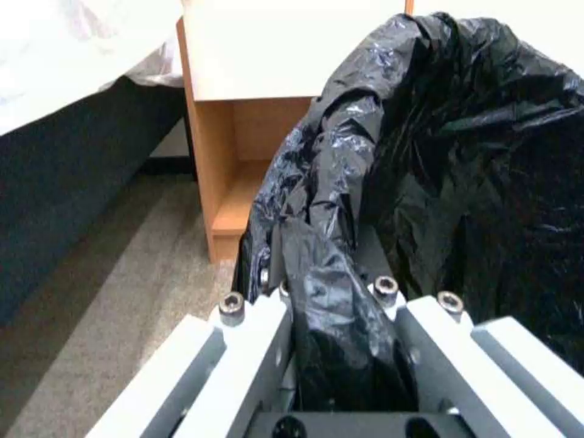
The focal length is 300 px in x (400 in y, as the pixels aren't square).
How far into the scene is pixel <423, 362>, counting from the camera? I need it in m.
0.08 metres
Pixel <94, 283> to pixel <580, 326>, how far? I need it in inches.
30 inches
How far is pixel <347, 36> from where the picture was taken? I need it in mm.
481 millimetres
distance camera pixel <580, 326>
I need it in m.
0.17 metres
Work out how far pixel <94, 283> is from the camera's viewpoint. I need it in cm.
64 centimetres
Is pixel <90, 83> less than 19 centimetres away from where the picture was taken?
no
